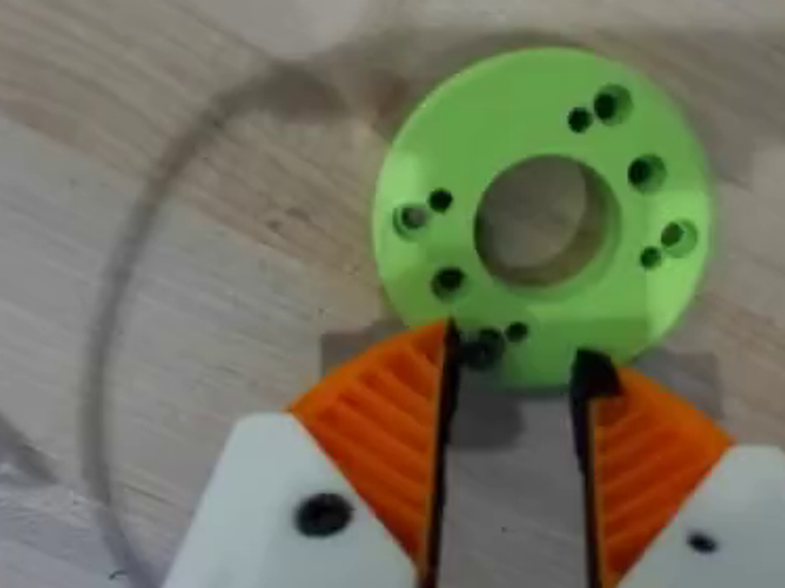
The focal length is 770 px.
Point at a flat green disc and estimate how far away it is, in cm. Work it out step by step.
Pixel: (450, 166)
Edge pixels: (401, 126), (691, 300)
Span in pixels = sqrt((691 - 401)^2 + (300 - 126)^2) = 338 px
Actual span: about 8.5 cm
Distance = focal length * actual span / span in pixels = 770 * 8.5 / 338 = 19.4 cm
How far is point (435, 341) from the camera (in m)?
0.18
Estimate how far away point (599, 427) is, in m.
0.17
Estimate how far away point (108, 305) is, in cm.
20.8
